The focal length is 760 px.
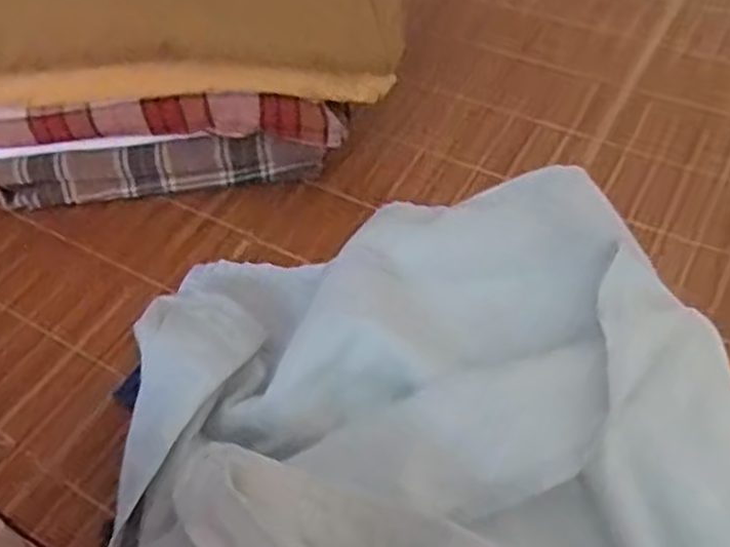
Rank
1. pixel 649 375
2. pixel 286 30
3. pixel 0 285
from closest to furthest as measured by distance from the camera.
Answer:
pixel 649 375
pixel 0 285
pixel 286 30

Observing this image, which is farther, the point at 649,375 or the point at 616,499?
the point at 649,375

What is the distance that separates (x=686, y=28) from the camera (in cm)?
61.7

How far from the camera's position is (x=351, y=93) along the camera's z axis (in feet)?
1.500

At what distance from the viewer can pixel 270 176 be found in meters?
0.500

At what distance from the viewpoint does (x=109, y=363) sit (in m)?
0.415

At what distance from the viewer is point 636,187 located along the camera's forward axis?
1.672 feet

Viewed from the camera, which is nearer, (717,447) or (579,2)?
(717,447)

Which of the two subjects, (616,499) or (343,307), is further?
(343,307)

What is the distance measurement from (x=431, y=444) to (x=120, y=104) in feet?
0.875

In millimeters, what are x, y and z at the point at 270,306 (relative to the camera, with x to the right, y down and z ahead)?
(-53, 18, 416)

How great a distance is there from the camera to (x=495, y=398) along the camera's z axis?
0.370 m

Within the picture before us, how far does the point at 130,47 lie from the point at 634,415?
333 mm

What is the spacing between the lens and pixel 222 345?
1.199 ft

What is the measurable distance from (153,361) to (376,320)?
0.115 m

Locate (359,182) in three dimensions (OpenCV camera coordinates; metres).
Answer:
(-0.005, -0.060, 0.512)

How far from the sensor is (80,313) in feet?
1.431

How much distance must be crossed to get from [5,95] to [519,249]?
0.312 m

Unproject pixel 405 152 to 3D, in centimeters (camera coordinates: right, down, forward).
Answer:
(2.6, -8.2, 52.9)

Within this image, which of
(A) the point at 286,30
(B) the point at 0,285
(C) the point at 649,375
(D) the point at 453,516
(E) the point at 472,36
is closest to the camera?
(D) the point at 453,516

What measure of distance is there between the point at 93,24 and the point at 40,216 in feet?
0.450

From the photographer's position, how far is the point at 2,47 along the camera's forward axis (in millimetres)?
404

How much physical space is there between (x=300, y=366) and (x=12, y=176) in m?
0.256
